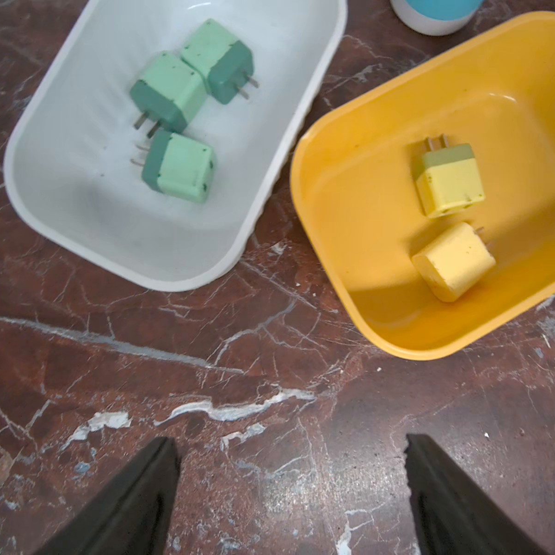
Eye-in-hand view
1. Seen from the camera, to align the gripper with the teal-green plug at 216,52, should I move the teal-green plug at 216,52 left or right?
Right
2. Would a person facing the camera need to reach to their right to get the white bin at 169,243?
Yes
